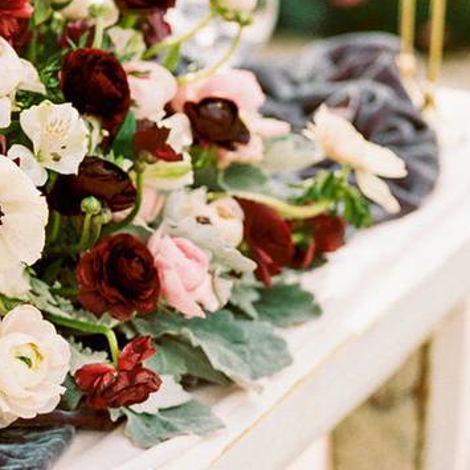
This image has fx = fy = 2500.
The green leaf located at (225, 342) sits 1.36 meters from the camera.
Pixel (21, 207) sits 1.25 meters from the camera.
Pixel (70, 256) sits 1.35 meters from the camera.
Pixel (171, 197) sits 1.37 meters from the camera.
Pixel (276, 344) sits 1.37 meters from the camera.
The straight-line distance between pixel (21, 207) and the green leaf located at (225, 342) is 0.18 meters.
